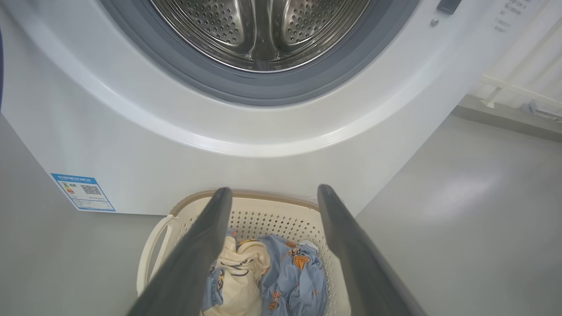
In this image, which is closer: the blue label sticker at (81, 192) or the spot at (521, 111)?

the blue label sticker at (81, 192)

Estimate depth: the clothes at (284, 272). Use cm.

35.1 cm

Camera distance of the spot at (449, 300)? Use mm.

472 mm

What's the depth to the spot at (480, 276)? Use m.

0.539 m

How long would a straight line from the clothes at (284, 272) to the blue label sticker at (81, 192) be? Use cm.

38.0 cm

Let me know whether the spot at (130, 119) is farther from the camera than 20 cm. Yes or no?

yes

